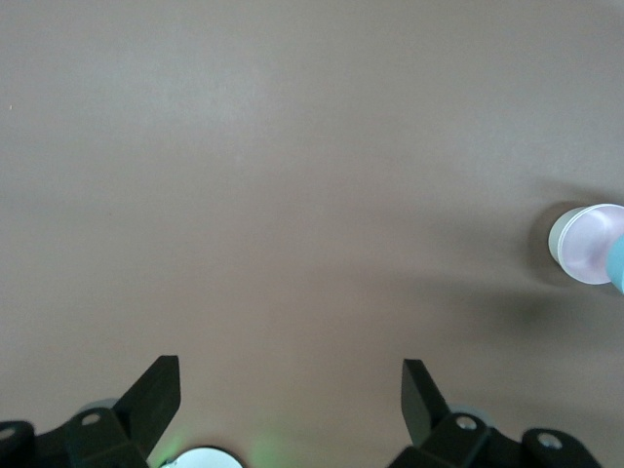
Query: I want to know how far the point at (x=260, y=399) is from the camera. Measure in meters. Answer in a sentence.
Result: The range from the camera to the point at (x=260, y=399) is 0.666 m.
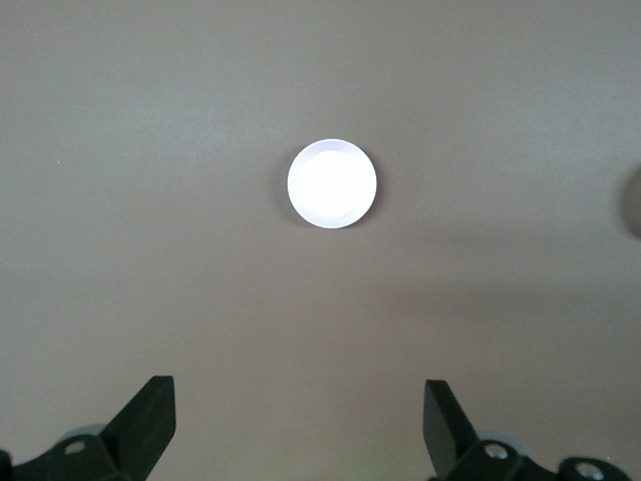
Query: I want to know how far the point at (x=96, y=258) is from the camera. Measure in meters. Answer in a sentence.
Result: The range from the camera to the point at (x=96, y=258) is 0.654 m.
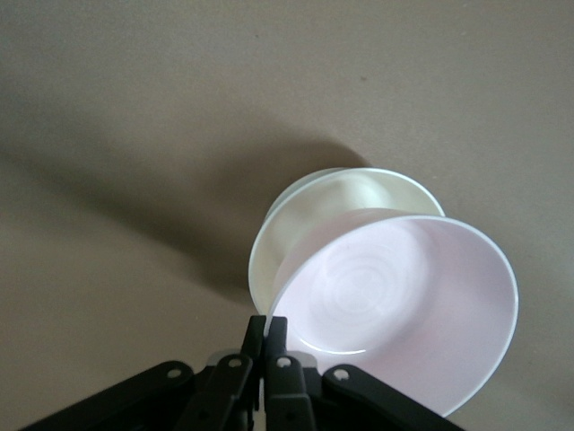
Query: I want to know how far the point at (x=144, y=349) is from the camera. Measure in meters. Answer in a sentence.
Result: The range from the camera to the point at (x=144, y=349) is 0.244 m.
